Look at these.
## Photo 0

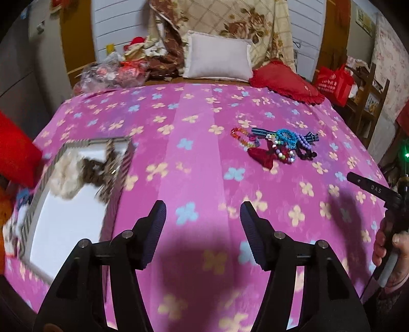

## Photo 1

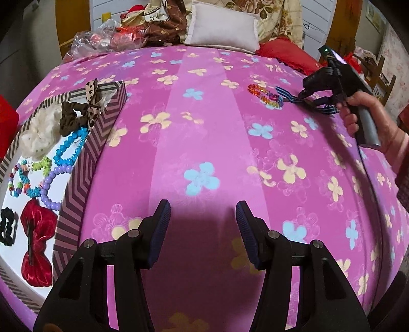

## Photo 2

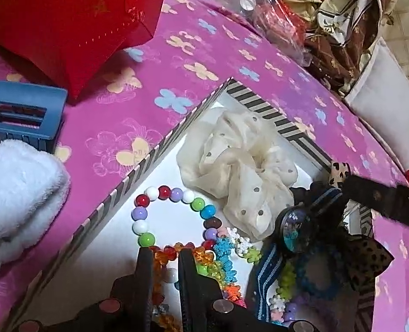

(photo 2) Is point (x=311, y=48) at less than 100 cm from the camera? yes
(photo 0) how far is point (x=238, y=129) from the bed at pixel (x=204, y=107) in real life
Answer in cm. 15.0
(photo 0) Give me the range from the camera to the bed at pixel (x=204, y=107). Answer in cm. 47.4
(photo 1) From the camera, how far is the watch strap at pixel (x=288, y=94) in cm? 27.6
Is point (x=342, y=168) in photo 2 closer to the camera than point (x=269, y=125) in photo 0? yes
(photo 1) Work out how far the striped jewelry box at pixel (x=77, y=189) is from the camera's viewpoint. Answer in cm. 11.2
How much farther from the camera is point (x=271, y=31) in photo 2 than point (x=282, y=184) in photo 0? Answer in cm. 40.5
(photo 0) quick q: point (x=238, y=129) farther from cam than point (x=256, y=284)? yes
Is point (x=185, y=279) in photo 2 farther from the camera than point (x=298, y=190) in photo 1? no
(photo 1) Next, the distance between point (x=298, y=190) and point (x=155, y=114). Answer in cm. 21.8
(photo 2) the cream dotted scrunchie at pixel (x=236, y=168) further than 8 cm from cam yes
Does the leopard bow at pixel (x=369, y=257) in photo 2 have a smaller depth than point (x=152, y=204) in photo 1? no
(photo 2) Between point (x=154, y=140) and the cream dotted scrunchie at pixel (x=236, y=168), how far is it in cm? 7.4
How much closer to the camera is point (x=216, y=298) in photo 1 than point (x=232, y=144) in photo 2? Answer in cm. 11.0
